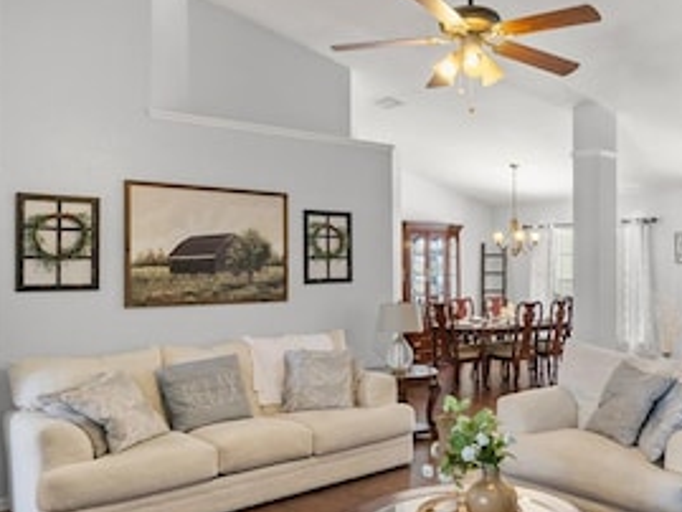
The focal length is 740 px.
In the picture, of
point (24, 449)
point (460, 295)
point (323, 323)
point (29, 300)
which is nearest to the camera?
point (24, 449)

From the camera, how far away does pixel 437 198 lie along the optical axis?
11065mm

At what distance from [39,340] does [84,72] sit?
1.66 metres

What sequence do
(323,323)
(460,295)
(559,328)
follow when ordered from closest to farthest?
1. (323,323)
2. (559,328)
3. (460,295)

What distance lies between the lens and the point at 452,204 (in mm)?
11216

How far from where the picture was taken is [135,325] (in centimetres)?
521

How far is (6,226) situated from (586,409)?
11.7 feet

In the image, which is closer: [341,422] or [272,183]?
[341,422]

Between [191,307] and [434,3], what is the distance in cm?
309

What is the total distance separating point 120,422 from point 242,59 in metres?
3.09

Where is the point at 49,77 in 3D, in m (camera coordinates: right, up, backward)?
(-1.67, 1.07, -4.88)

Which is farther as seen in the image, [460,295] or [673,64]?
[460,295]

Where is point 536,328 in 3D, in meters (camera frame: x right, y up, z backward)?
(2.31, -0.85, -8.36)

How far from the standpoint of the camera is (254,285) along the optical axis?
563 centimetres

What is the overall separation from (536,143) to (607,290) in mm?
2355

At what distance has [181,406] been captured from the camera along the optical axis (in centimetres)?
460

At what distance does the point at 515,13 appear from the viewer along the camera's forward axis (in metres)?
5.15

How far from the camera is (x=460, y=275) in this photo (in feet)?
37.5

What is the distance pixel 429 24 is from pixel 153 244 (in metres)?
2.62

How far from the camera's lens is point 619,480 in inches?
127

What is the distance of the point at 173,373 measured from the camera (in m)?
4.68

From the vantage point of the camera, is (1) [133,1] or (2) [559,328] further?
(2) [559,328]

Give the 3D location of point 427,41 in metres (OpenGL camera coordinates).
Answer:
(0.40, 0.95, -3.27)
